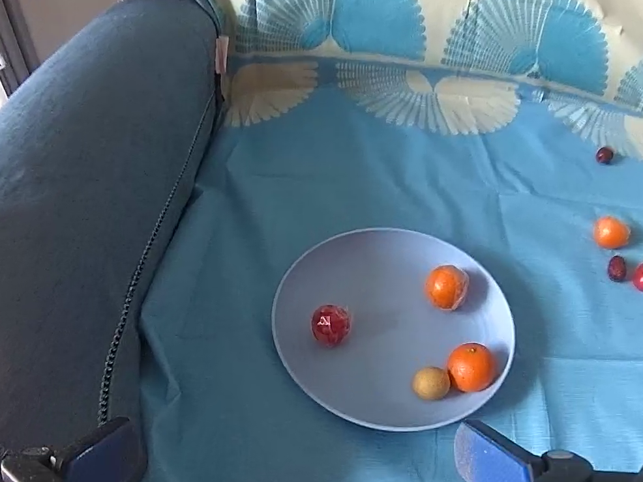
Query: For someone facing the lens head-on, which arm, right or left, would have to reach across their body to touch the lone dark fruit located at (604, 155)?
Result: right
Query: With the red fruit located at (330, 326) in the right hand and the pale blue plate located at (366, 275) in the left, each pinched across its width, which hand has the larger gap between its fingers, left arm or right arm?
Result: left arm
Query: Which side of the lone dark fruit located at (604, 155) needs a block so the red fruit located at (330, 326) can't slide sideways into it, left or right, from the camera's view?
Result: left
Query: If a sideways scanning beam hits the small brown fruit located at (430, 383) after the red fruit located at (330, 326), is it travelling toward the right or left?
Result: right
